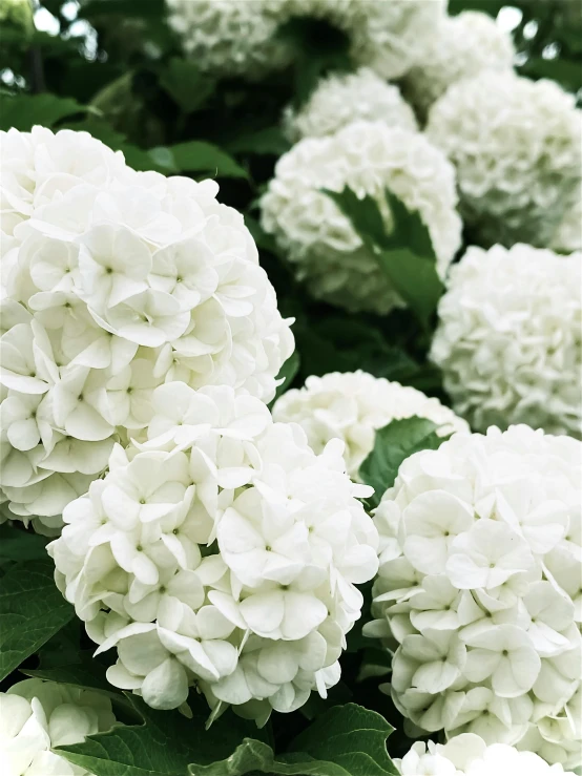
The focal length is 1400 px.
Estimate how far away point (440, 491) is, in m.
0.442
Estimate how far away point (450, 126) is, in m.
0.796
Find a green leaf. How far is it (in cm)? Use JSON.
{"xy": [397, 249], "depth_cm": 65.0}
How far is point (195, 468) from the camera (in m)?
0.400
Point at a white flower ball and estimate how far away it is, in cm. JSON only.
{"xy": [219, 556], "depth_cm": 39.7}
